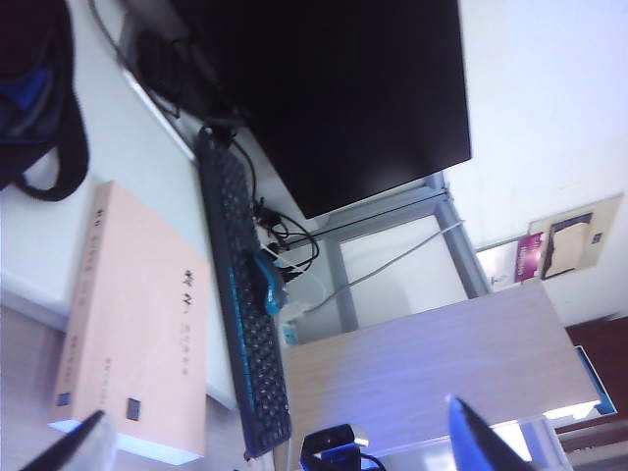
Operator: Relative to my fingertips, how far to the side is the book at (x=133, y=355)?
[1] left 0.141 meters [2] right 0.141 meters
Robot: [1]
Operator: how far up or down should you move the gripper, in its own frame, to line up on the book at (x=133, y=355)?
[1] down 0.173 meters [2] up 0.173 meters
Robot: [1]
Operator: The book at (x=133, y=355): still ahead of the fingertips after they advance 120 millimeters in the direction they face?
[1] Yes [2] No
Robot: [1]
